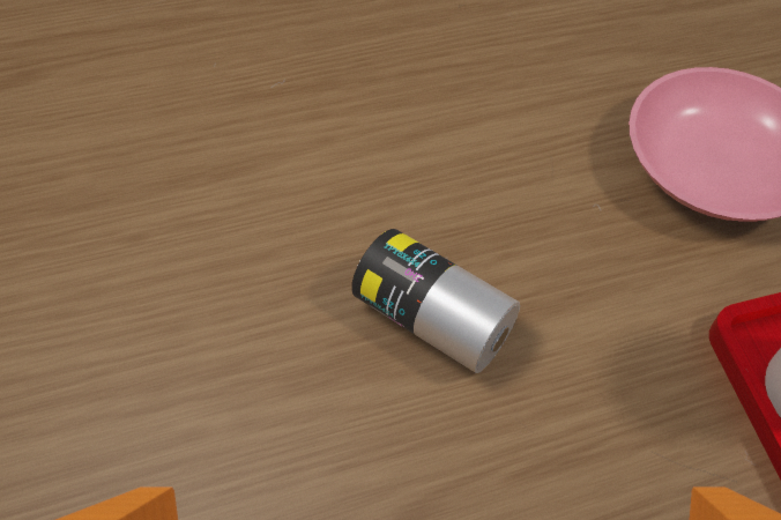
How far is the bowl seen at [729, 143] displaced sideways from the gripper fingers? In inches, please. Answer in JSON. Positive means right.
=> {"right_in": 5.3}
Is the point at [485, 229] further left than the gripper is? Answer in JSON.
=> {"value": false}
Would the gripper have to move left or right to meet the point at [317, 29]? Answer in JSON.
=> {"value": "left"}
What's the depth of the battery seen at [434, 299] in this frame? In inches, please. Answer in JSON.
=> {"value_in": 11.7}
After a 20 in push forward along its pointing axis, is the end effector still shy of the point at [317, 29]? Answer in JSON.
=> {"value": false}
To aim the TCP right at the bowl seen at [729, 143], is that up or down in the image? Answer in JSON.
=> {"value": "up"}
